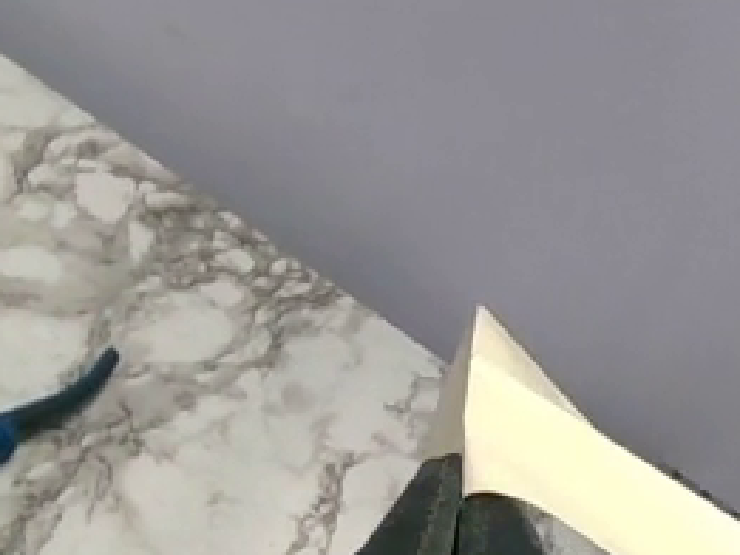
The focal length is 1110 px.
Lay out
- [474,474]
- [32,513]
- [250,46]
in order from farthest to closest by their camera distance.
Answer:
[250,46] → [32,513] → [474,474]

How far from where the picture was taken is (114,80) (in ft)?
2.805

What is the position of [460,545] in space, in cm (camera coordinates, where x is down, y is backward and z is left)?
(2.7, -11.0, -0.9)

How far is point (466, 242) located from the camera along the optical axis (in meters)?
0.820

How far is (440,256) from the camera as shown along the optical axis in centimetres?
83.1

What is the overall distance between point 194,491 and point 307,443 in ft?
0.309

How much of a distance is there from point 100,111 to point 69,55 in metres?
0.045

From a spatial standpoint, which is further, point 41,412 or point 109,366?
point 109,366

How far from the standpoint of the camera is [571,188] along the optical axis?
0.779 meters

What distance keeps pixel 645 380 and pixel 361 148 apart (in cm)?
27.2

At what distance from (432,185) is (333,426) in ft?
0.664

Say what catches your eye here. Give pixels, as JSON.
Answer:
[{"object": "letter", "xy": [681, 530]}]

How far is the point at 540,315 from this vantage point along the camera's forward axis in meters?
0.827

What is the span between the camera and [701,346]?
2.613ft

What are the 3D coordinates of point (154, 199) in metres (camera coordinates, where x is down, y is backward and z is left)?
(-0.052, -0.796, 0.146)

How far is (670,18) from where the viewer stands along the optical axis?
2.332 feet

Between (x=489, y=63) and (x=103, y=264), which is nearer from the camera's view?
(x=103, y=264)

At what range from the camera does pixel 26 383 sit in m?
0.610
